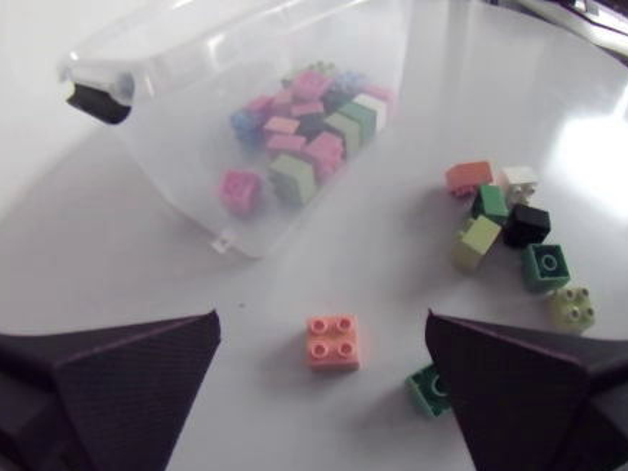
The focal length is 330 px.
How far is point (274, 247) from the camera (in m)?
0.261
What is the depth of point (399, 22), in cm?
23.5
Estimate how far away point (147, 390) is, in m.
0.060
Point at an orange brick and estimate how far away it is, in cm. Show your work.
Location: (332, 344)
Opposite edges: (332, 316), (332, 370)
Apparent size = 370 - 316 = 54 px
True size ≈ 3.3 cm
Depth = focal length · true size / apparent size = 330 · 3.3 / 54 = 20.2 cm
